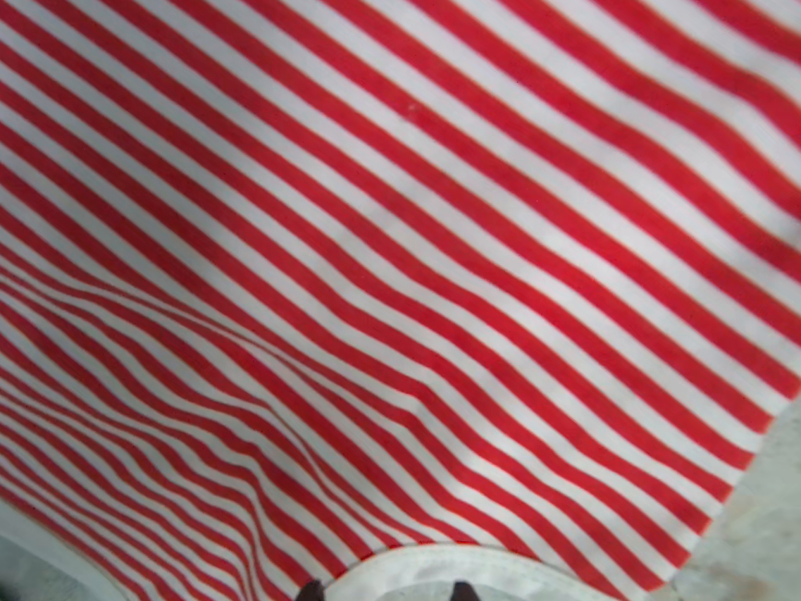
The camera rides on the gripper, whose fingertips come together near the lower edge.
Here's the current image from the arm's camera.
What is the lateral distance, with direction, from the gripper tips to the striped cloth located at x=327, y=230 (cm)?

1.6 left

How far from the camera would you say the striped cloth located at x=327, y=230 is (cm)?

12.5

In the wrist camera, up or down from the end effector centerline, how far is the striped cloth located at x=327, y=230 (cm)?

5.2 up

